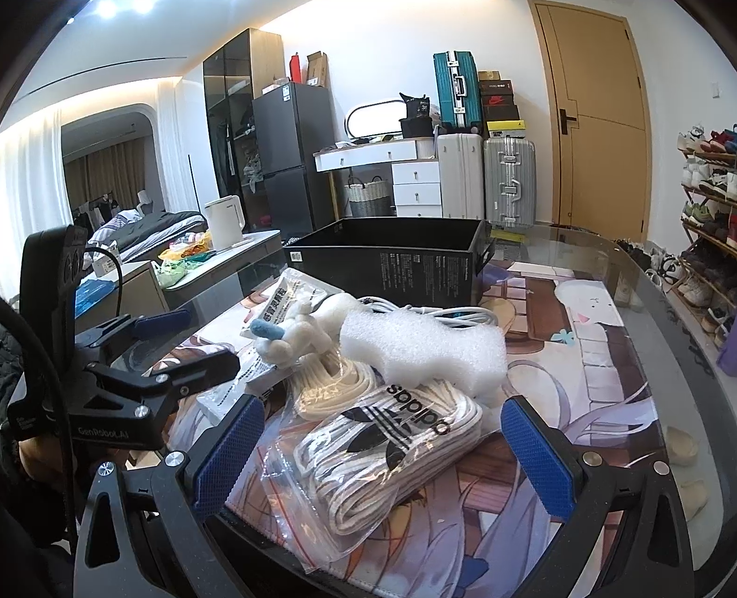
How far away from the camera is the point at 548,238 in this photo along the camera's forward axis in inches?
20.41

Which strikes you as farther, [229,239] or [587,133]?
[587,133]

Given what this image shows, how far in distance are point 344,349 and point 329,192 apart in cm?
246.7

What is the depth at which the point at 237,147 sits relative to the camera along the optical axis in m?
2.47

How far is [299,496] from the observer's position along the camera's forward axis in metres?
0.11

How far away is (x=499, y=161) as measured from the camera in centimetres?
154.0

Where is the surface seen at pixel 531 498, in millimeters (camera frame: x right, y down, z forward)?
(79, 96, 98)

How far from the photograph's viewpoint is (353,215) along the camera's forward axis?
2302 millimetres

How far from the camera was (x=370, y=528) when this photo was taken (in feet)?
0.29

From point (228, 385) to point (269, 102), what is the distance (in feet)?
8.62

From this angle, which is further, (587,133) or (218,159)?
(218,159)

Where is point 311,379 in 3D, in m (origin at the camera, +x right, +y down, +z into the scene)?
(-0.036, 0.050, 0.173)

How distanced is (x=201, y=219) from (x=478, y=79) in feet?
7.14

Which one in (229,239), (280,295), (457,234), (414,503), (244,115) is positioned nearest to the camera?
(414,503)

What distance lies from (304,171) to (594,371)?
2.40 meters

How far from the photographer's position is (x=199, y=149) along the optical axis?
2.57 m

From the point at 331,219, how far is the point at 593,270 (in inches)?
93.04

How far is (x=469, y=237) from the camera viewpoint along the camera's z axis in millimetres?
297

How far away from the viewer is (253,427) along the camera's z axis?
3.71 inches

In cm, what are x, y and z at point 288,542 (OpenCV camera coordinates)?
(-3.6, 10.1, 8.5)

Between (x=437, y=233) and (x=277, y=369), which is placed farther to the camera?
(x=437, y=233)

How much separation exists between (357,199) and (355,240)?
191.4 cm

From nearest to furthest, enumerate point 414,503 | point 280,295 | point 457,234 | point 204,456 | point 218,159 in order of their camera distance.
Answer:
point 204,456 → point 414,503 → point 280,295 → point 457,234 → point 218,159
